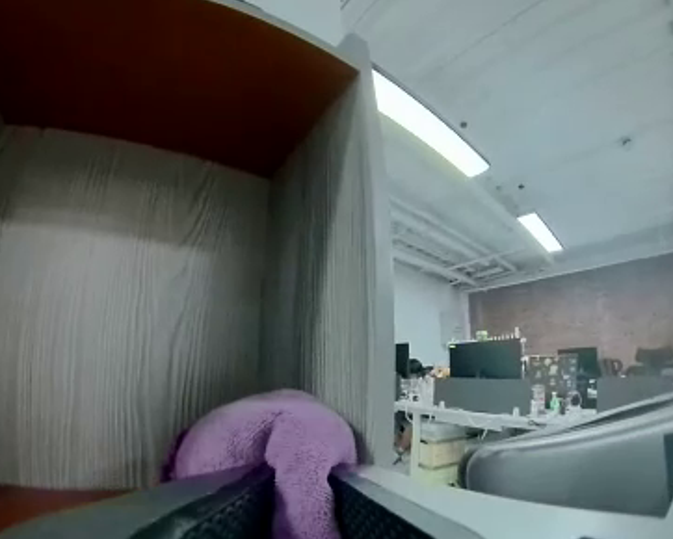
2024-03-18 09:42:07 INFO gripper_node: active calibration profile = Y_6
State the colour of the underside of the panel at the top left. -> The underside of the panel is reddish-brown.
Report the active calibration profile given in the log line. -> Y_6
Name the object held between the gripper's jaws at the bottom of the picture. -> A fuzzy cloth
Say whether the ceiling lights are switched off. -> No, the ceiling lights are on.
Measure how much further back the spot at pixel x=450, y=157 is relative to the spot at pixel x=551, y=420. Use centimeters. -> about 46.8 cm
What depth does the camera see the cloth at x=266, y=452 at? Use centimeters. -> about 8.2 cm
